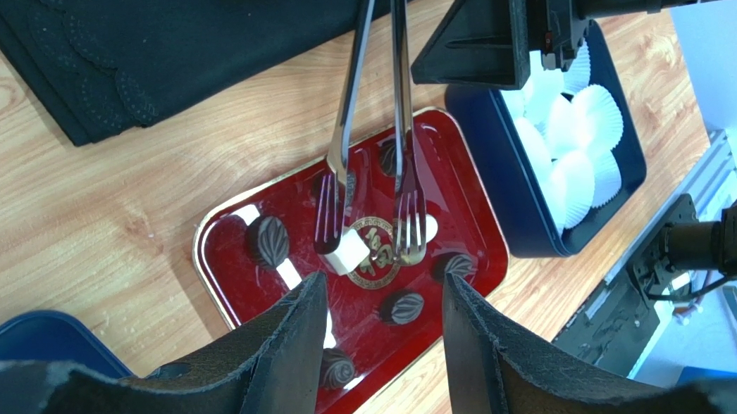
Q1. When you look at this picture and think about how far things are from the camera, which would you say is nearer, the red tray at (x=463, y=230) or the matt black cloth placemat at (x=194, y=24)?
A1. The matt black cloth placemat.

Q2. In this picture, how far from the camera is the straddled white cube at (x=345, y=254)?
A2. About 325 mm.

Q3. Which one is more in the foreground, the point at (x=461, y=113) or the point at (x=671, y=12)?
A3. The point at (x=461, y=113).

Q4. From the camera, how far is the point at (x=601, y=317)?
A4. About 508 mm.

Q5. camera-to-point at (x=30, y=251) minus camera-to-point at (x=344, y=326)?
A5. About -90 mm.

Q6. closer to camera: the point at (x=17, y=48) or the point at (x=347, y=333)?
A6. The point at (x=17, y=48).

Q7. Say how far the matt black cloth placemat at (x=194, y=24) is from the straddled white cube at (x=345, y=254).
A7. About 175 mm.

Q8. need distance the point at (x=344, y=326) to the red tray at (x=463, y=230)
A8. About 141 mm.

